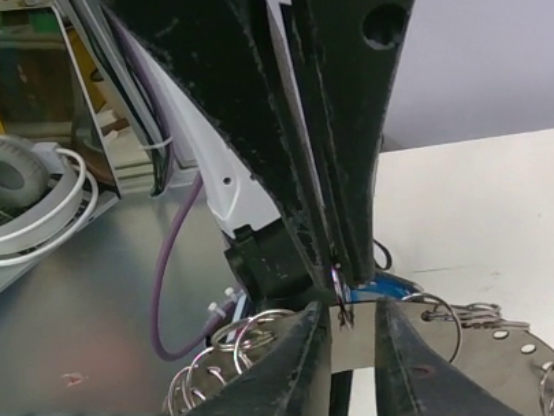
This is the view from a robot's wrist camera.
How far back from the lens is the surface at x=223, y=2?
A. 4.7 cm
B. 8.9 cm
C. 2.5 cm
B
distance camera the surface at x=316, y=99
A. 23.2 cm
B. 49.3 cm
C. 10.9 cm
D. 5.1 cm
C
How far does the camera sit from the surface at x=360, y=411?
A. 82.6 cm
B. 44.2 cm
B
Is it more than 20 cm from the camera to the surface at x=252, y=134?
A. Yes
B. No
B
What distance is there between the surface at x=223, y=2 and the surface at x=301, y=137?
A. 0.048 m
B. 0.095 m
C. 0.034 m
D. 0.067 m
C
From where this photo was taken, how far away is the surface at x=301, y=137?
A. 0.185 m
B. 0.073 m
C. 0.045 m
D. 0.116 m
D
